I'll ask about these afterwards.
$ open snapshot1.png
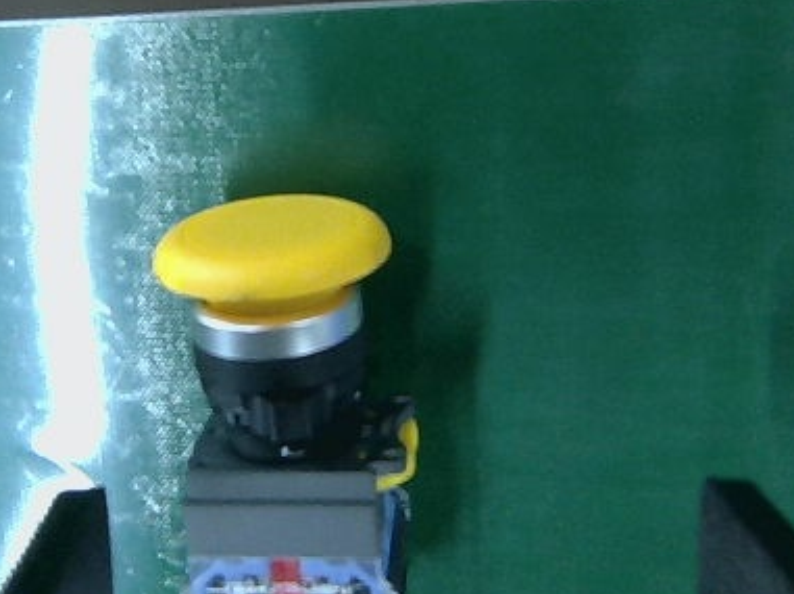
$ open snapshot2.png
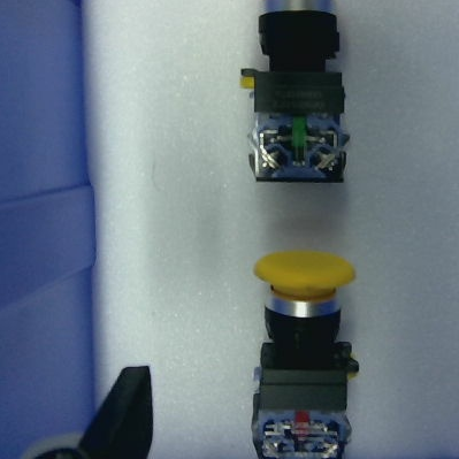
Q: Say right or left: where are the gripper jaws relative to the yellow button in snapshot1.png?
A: right
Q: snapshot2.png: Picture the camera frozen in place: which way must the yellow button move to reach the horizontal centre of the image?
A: left
